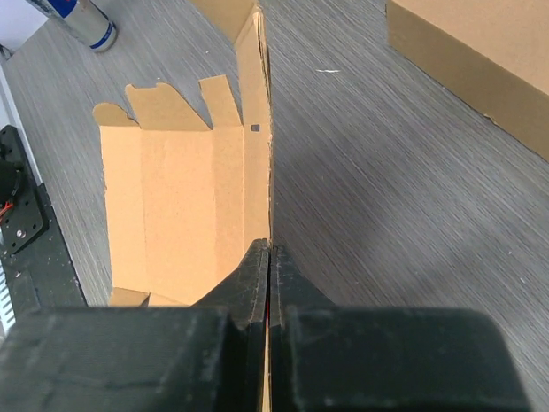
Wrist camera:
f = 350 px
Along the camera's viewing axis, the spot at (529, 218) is 26.4 centimeters out.
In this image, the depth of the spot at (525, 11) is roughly 24.0 centimeters.
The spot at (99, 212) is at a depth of 42.4 centimeters.
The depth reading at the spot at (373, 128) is 32.5 centimeters.
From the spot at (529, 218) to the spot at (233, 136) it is 23.9 centimeters.
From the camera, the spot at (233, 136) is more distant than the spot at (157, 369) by 24.2 centimeters.
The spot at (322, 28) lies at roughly 37.0 centimeters from the camera.
